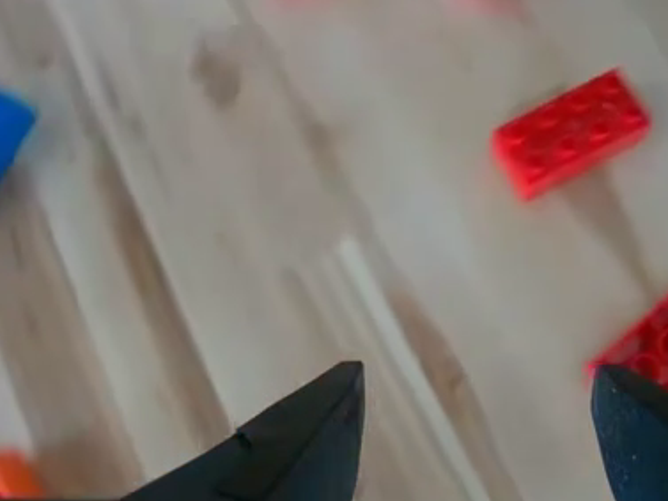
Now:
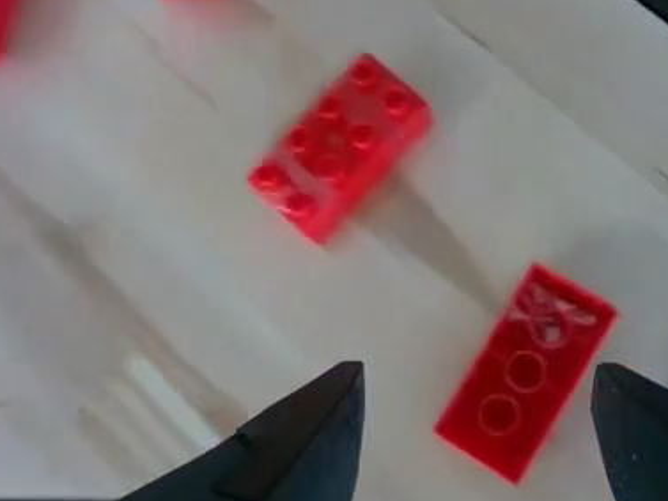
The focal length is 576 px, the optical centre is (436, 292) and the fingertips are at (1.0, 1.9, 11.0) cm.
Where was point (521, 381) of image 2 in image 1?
out of view
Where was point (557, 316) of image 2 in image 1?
out of view
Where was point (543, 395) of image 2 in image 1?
out of view
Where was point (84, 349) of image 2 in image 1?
[306, 221]
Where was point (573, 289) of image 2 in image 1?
out of view
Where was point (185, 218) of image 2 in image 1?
[423, 149]
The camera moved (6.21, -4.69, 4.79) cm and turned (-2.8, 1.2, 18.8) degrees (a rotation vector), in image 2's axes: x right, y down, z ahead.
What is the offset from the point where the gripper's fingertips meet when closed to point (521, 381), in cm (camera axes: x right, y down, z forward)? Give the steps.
Same point in image 1: out of view, so can't triangulate
Depth ≈ 18.1 cm
Right of the camera = (x − centre x) × depth / focal length = (521 − 436) × 18.1 / 576 = 2.7 cm
Down from the camera = (y − centre y) × depth / focal length = (381 − 292) × 18.1 / 576 = 2.8 cm
From the fingertips = (right, down, depth) − fingertips = (2.7, 2.8, 18.1) − (1.0, 1.9, 11.0) = (1.7, 0.9, 7.1) cm
Would the fingertips close on that exact spot? no
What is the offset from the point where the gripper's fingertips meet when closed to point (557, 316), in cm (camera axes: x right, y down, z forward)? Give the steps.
Same point in image 1: out of view, so can't triangulate
Depth ≈ 18.3 cm
Right of the camera = (x − centre x) × depth / focal length = (557 − 436) × 18.3 / 576 = 3.8 cm
Down from the camera = (y − centre y) × depth / focal length = (316 − 292) × 18.3 / 576 = 0.8 cm
From the fingertips = (right, down, depth) − fingertips = (3.8, 0.8, 18.3) − (1.0, 1.9, 11.0) = (2.8, -1.1, 7.3) cm
Would the fingertips close on that exact spot? no
